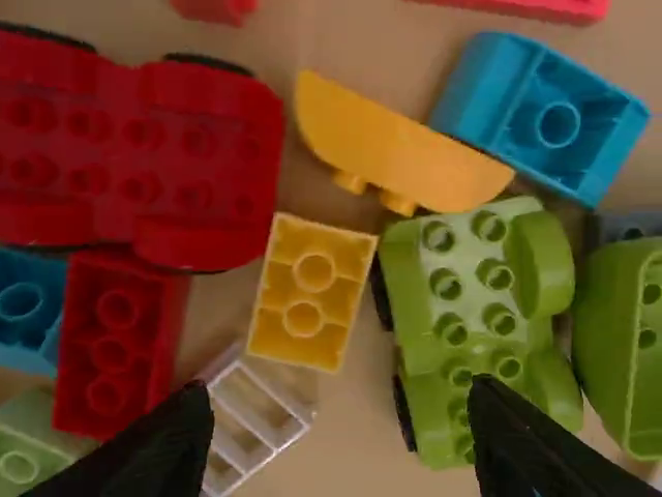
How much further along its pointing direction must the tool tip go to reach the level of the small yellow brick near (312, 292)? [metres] 0.039
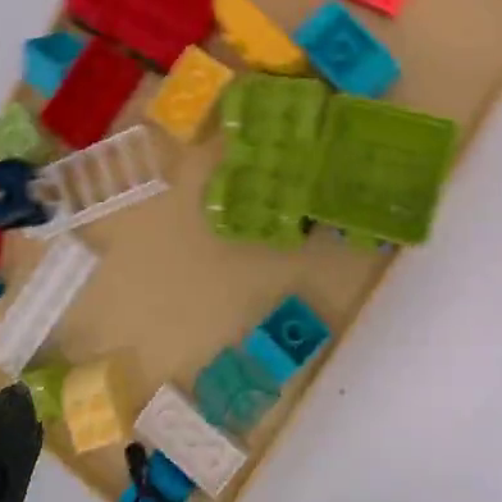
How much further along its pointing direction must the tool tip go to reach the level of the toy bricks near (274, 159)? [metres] 0.194
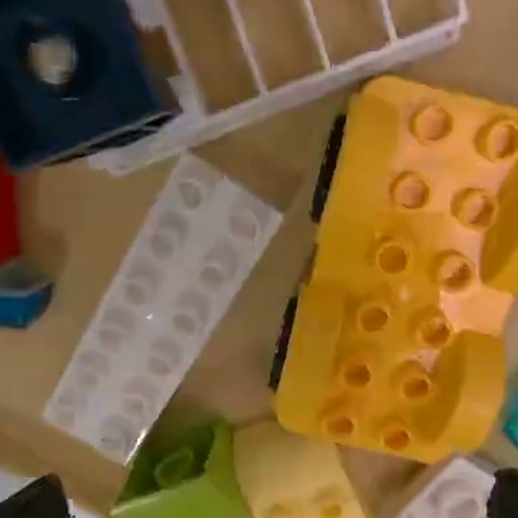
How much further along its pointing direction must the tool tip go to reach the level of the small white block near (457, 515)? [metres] 0.055
